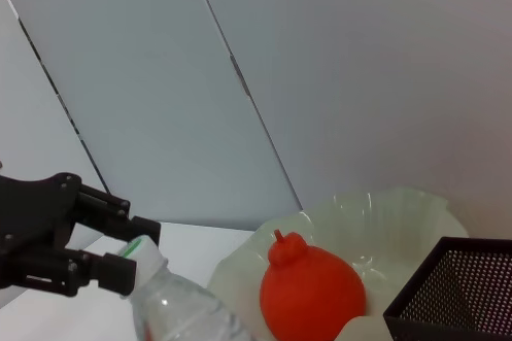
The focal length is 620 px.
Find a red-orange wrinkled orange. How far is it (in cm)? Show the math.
Location: (312, 292)
Edge pixels: (261, 282), (366, 308)
Apparent span = √((366 - 261)² + (308 - 282)²) = 108 px
Physical span ≈ 8.2 cm
Distance = focal length × physical span / apparent span = 620 × 8.2 / 108 = 47.1 cm
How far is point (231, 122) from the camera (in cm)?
69.7
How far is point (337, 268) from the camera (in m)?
0.491
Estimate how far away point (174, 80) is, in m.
0.741
